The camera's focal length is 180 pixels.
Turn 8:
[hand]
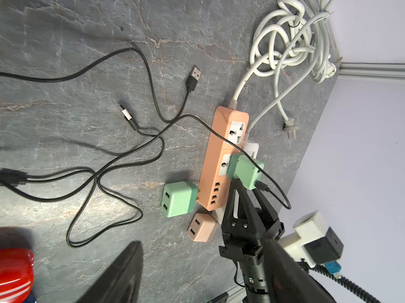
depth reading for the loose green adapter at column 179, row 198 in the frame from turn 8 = 258mm
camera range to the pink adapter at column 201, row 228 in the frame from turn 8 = 319mm
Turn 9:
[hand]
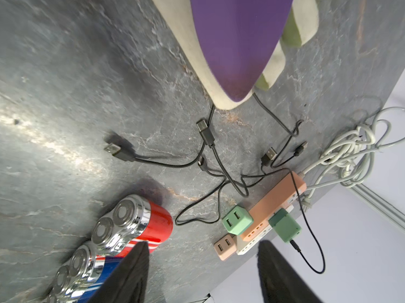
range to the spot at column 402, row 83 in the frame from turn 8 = 524mm
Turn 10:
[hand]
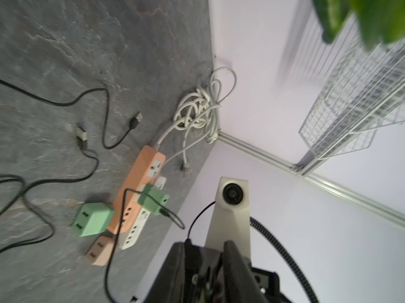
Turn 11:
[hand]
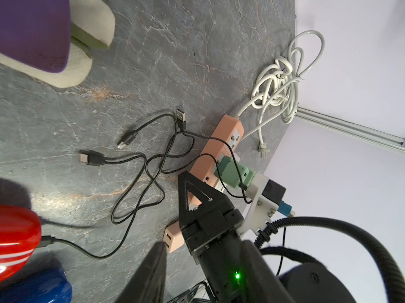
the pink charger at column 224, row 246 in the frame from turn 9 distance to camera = 375mm
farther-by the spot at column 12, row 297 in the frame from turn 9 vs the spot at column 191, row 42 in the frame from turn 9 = 61mm
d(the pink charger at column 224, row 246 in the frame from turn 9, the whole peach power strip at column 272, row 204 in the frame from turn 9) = 124mm
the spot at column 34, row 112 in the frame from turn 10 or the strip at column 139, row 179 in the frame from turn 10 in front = the spot at column 34, row 112 in the frame from turn 10
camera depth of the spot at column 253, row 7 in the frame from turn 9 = 105mm
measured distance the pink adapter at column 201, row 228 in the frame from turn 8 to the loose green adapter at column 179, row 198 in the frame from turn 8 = 92mm
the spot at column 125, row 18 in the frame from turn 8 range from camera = 170mm
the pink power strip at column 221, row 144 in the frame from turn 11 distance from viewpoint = 317mm
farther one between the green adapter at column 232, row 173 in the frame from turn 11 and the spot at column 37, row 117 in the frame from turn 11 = the green adapter at column 232, row 173 in the frame from turn 11
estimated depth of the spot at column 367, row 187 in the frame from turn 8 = 546mm
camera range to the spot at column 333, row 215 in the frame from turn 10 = 760mm
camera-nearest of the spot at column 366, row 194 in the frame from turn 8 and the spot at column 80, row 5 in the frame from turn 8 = the spot at column 80, row 5 in the frame from turn 8
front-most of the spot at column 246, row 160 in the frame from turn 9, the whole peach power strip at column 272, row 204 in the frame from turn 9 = the spot at column 246, row 160 in the frame from turn 9
